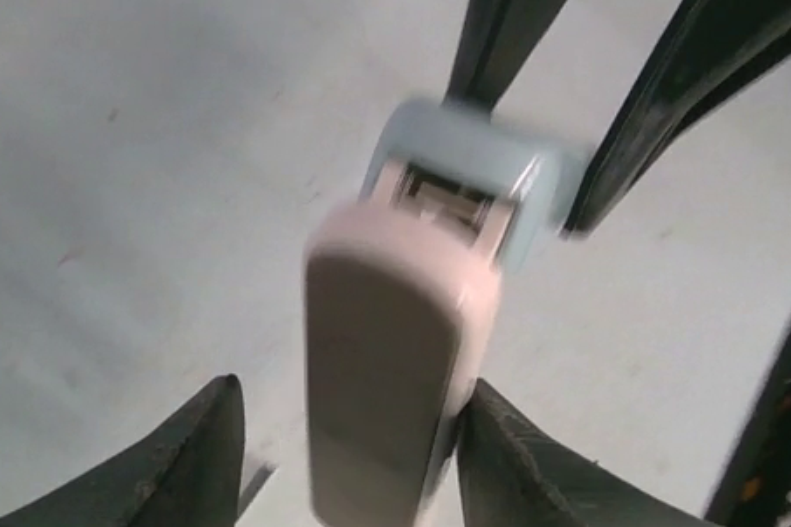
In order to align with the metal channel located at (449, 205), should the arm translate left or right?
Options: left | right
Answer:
right
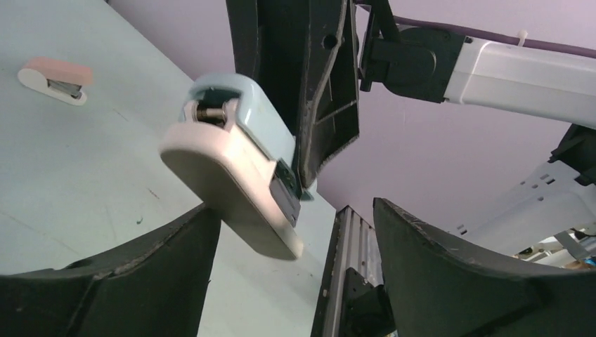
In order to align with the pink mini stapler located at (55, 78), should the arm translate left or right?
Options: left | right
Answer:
left
